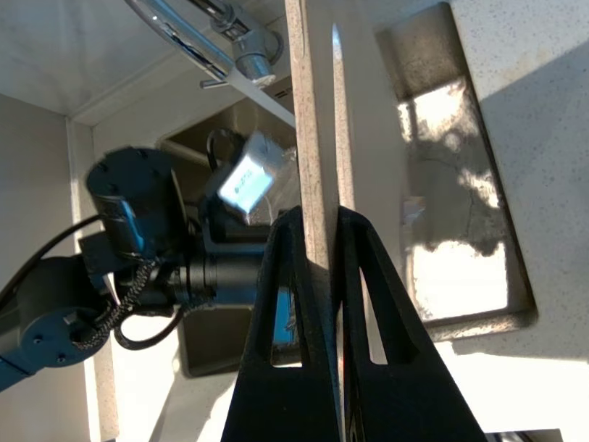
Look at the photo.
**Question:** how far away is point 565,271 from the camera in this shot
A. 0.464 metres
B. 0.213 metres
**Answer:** A

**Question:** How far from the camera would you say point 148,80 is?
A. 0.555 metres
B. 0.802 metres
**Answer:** B

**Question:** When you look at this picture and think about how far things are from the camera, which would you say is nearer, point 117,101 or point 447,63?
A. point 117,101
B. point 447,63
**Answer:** B

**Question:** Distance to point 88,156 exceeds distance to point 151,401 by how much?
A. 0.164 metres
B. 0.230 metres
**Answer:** A

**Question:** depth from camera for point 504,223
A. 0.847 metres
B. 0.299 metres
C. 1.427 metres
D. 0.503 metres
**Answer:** D

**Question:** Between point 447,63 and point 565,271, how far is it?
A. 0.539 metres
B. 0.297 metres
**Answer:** B

